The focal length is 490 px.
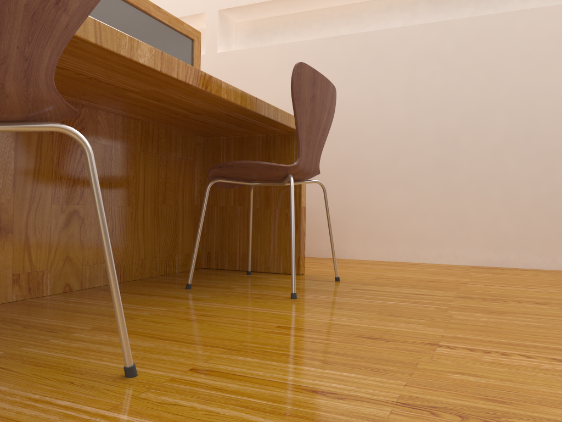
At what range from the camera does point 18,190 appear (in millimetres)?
1280

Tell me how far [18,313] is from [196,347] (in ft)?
1.73

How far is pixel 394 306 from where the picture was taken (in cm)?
129

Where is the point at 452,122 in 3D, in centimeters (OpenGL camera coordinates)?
(85, 43, -240)

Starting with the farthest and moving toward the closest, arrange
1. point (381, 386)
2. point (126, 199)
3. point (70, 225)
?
point (126, 199) → point (70, 225) → point (381, 386)

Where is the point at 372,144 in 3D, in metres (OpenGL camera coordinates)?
(0.48, 0.35, -2.56)

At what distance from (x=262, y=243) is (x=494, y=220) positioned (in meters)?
1.15

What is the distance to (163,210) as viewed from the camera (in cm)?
183

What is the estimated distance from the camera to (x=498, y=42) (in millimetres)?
2317

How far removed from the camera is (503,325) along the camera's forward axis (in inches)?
42.5

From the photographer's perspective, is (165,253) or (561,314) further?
(165,253)

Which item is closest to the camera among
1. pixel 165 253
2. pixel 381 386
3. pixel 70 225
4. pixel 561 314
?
pixel 381 386

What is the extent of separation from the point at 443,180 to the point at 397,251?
1.40ft

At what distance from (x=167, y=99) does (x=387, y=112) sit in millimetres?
1465

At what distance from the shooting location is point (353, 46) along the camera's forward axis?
2.61m

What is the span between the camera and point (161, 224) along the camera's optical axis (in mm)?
1822

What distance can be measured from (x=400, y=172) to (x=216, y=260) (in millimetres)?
1071

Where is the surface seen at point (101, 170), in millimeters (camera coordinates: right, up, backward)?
(-570, 128, -1547)

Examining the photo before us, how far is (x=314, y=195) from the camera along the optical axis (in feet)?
8.83

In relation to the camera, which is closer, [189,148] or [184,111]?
[184,111]

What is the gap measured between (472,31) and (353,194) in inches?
38.6

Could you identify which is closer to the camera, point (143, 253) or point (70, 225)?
point (70, 225)

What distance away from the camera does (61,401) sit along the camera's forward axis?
2.02 ft
